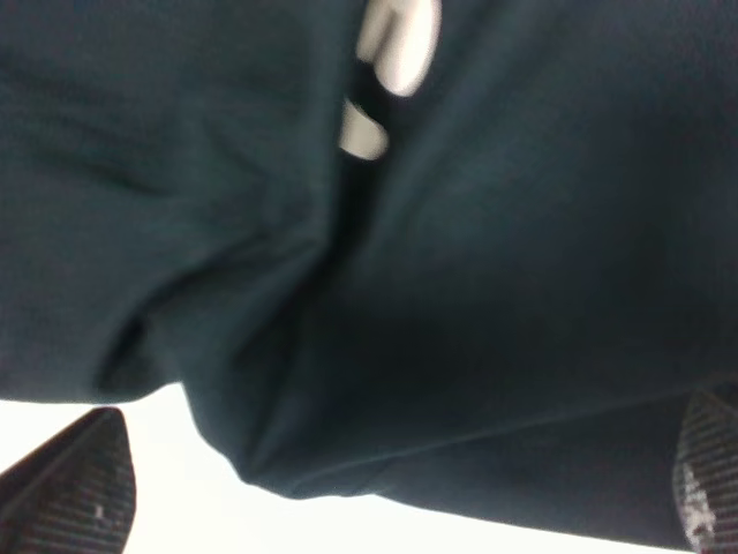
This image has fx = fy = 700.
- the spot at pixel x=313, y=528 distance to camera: 0.185 m.
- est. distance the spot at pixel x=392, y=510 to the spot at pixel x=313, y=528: 0.021 m.
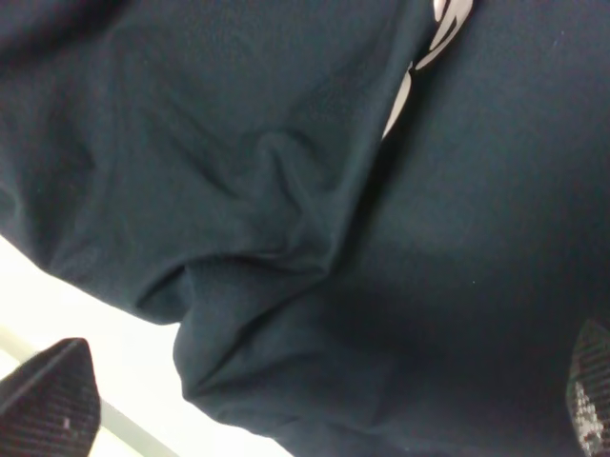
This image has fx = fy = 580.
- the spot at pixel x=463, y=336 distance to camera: 0.205 m.
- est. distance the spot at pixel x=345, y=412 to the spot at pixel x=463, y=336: 0.049 m.
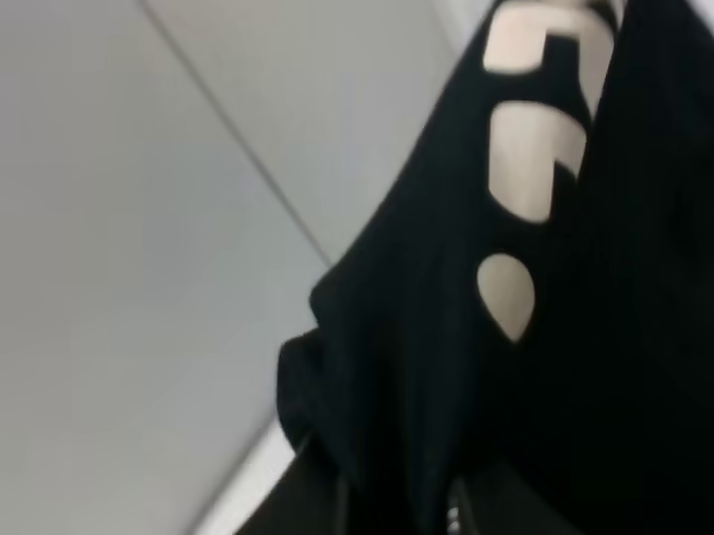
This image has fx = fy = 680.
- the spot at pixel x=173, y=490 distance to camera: 0.626 m.
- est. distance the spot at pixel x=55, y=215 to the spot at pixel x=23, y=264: 0.043 m.
